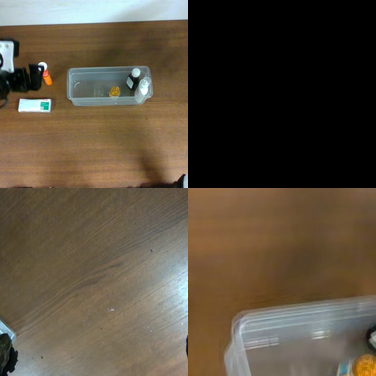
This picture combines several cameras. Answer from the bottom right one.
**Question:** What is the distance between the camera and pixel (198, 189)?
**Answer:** around 0.553 m

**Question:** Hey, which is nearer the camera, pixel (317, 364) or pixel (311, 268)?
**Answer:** pixel (317, 364)

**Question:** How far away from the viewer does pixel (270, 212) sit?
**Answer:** around 0.586 m

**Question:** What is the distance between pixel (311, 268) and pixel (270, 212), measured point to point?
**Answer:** around 0.126 m

